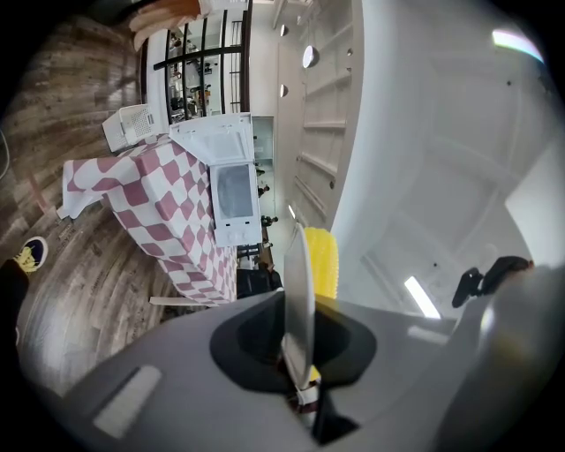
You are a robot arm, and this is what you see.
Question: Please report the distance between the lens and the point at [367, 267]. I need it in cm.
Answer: 291.0 cm

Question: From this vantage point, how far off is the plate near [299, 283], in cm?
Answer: 9.3 cm

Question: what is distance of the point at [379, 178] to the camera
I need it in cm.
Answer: 167.1 cm

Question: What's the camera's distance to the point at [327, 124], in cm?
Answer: 327.3 cm

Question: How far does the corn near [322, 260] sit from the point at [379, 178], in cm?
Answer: 219.1 cm

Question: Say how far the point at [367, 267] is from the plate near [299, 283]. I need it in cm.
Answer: 361.8 cm

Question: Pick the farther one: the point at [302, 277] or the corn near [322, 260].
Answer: the corn near [322, 260]

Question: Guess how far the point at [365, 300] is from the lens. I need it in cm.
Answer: 303.2 cm

